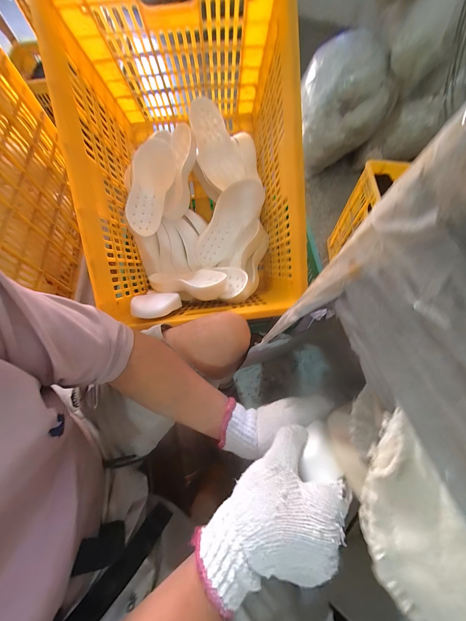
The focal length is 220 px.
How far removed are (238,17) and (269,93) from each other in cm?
18.6

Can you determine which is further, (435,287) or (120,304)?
(120,304)

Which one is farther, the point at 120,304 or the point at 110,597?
the point at 120,304

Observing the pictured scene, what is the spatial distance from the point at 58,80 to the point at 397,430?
73.9 cm

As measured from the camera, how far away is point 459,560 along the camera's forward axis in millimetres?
98

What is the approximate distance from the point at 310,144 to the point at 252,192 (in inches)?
41.71

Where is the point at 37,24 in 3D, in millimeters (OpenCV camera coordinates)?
(-368, -538, 416)

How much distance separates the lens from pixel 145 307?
51.1 cm

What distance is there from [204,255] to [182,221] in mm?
122

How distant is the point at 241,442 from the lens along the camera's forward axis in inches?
11.02

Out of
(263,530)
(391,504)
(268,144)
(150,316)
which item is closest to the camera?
(391,504)

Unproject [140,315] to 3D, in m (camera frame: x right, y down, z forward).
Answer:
(-0.209, 0.012, 0.499)

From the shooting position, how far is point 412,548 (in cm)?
10.7

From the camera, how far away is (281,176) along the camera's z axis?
1.847ft

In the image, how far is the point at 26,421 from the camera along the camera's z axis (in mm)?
180

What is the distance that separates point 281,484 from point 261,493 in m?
0.02

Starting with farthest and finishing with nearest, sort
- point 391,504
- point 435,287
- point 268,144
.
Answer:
1. point 268,144
2. point 391,504
3. point 435,287

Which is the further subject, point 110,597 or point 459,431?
point 110,597

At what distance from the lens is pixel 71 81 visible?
1.439ft

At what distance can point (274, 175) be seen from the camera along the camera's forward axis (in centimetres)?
63.1

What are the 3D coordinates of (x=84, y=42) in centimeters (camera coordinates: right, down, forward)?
(-32.2, -58.3, 48.0)

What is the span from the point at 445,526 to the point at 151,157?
908 mm

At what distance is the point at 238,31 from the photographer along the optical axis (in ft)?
1.91
